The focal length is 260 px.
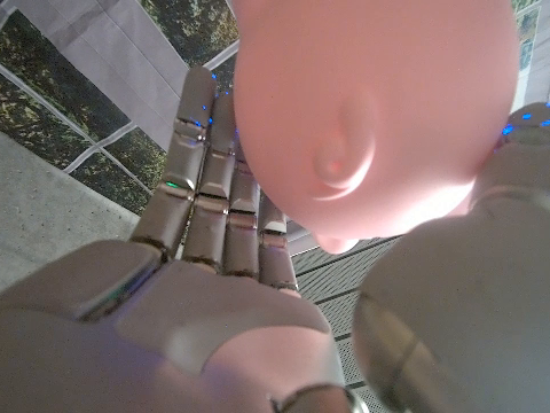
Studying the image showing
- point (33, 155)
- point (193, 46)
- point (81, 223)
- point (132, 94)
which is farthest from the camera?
point (81, 223)

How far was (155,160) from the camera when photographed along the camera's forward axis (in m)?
0.593

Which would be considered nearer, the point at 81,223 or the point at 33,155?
the point at 33,155

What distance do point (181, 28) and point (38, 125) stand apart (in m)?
0.347

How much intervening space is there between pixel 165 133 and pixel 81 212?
29.1 centimetres

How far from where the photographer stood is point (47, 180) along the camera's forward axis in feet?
1.915

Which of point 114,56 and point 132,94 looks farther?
point 132,94

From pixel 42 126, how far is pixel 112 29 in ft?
0.832

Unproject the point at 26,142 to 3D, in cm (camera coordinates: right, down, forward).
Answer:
(-50.0, -11.8, 54.9)

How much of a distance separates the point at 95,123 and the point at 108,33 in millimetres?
170

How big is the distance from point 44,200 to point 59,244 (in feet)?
0.303

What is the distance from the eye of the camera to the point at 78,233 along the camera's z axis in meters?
0.617

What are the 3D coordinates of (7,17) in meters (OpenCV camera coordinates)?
(-0.390, -0.254, 0.405)

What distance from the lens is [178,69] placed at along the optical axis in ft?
1.516

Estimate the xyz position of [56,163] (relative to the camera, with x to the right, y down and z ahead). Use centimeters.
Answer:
(-47.4, -8.5, 58.7)

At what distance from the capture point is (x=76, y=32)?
1.374 ft

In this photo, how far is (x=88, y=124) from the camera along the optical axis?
1.729 feet

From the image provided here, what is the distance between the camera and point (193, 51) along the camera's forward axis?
44.3cm

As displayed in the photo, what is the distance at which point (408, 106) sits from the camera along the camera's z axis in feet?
0.242

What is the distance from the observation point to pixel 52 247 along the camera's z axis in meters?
0.567

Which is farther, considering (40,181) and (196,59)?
(40,181)

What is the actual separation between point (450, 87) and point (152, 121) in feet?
1.819

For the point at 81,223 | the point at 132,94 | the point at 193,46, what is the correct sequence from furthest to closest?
the point at 81,223
the point at 132,94
the point at 193,46
